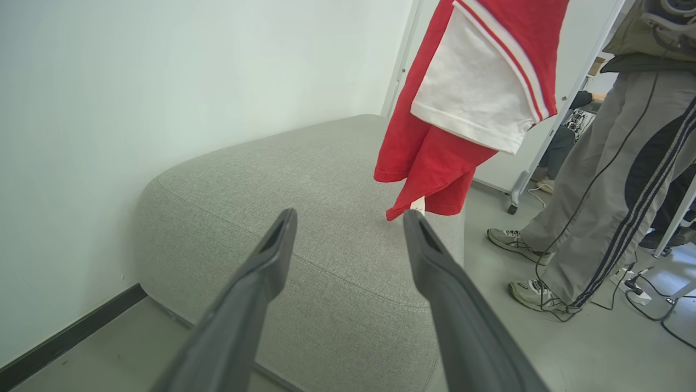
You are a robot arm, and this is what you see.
**Question:** Could you estimate how far the point at (452, 236) is from the camera?
[a] 32 centimeters [b] 108 centimeters [c] 48 centimeters [d] 72 centimeters
**Answer:** [c] 48 centimeters

**Question:** At what distance from the camera does the point at (180, 206) appear?
[a] 201 centimeters [b] 69 centimeters [c] 41 centimeters [d] 118 centimeters
**Answer:** [c] 41 centimeters

**Question:** Taking depth into account, what's the distance between the point at (180, 206) and the point at (343, 105)?
[a] 50 centimeters [b] 29 centimeters [c] 87 centimeters
**Answer:** [c] 87 centimeters

**Question:** Out of the point at (356, 319) and the point at (466, 239), which is closer in?
[a] the point at (356, 319) [b] the point at (466, 239)
**Answer:** [a] the point at (356, 319)

**Question:** Need depth of the point at (467, 338) from the camera.
[a] 20 centimeters [b] 10 centimeters [c] 7 centimeters [d] 14 centimeters
**Answer:** [c] 7 centimeters

